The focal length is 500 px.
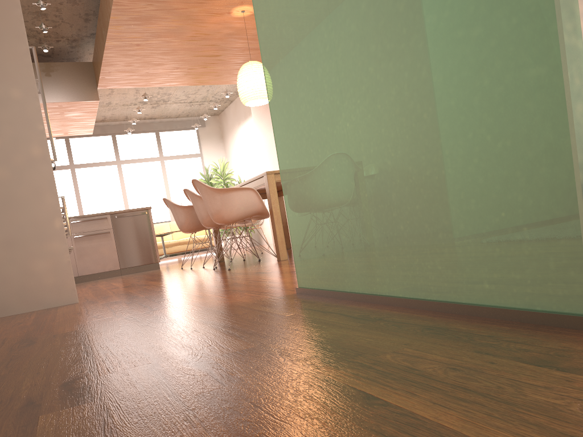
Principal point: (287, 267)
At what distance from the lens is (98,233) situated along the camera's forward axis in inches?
269

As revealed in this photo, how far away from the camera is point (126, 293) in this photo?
12.1ft

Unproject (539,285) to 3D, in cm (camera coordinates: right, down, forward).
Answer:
(52, 4, 104)

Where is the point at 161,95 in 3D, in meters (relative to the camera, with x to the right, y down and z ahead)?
(-2.61, -3.55, 10.39)

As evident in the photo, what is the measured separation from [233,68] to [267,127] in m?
1.18

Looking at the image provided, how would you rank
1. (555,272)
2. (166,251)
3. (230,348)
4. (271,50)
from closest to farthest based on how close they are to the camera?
(555,272)
(230,348)
(271,50)
(166,251)

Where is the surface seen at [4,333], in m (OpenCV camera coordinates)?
(-1.36, 0.32, 2.41)

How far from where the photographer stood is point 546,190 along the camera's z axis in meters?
0.99

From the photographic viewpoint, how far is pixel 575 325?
0.97 m

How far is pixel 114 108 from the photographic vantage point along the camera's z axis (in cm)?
1078

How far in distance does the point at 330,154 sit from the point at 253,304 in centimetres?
69

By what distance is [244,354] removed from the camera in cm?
121

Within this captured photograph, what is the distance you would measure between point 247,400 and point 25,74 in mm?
3422

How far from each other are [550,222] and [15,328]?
249 centimetres

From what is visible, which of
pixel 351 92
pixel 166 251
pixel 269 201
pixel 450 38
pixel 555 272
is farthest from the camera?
pixel 166 251

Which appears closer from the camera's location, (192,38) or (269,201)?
(269,201)

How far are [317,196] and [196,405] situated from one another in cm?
112

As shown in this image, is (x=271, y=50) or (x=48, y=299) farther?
(x=48, y=299)

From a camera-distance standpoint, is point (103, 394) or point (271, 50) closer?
point (103, 394)

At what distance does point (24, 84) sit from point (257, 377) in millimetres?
3298

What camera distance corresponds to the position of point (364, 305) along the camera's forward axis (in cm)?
161

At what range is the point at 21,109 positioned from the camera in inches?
134

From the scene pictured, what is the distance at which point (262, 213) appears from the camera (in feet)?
15.2
